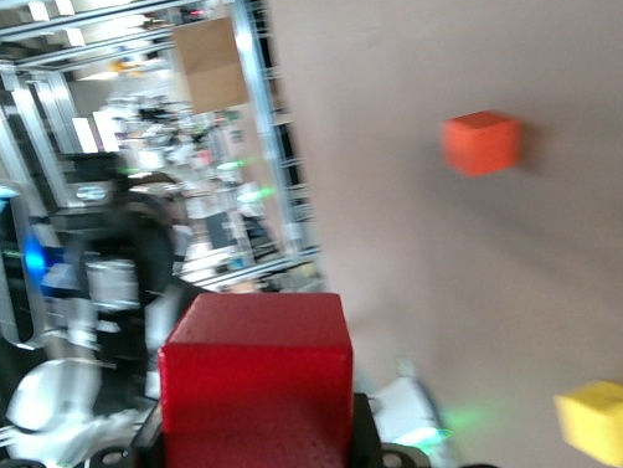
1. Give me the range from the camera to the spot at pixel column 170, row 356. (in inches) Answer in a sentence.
Seen from the camera, the spot at pixel column 170, row 356 lies at a depth of 4.7 inches.
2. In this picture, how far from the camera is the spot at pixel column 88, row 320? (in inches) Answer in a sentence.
The distance between the lens and the spot at pixel column 88, row 320 is 11.1 inches.
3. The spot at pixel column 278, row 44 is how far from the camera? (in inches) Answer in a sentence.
The camera sees the spot at pixel column 278, row 44 at a depth of 50.0 inches.
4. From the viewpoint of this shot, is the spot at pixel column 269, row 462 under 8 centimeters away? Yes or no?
no
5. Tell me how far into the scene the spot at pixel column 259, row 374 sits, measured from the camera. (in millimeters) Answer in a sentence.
The spot at pixel column 259, row 374 is at a depth of 118 millimeters.
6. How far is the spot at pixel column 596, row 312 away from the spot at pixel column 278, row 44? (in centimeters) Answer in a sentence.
The direct distance between the spot at pixel column 596, row 312 and the spot at pixel column 278, row 44 works out to 106.9 centimeters.
